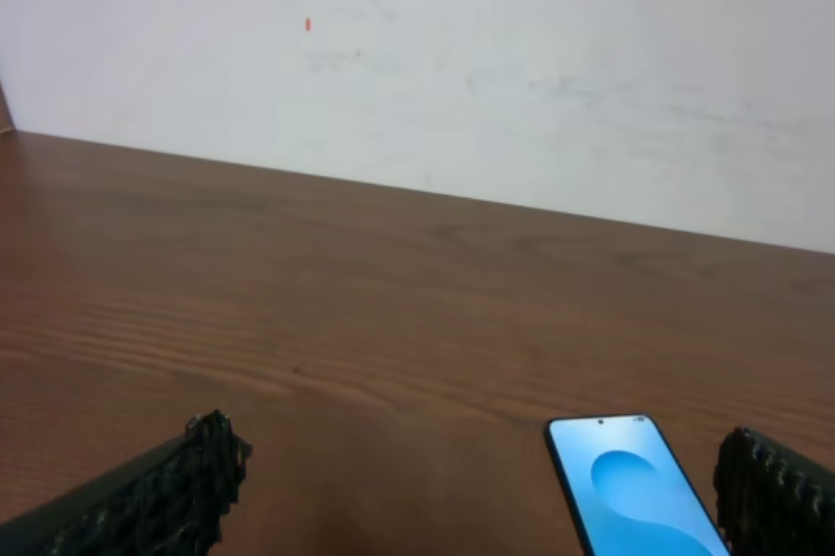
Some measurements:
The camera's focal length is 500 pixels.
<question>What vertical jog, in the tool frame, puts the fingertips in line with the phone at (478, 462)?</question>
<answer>6.0 in down</answer>
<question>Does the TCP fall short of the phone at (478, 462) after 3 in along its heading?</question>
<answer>yes</answer>
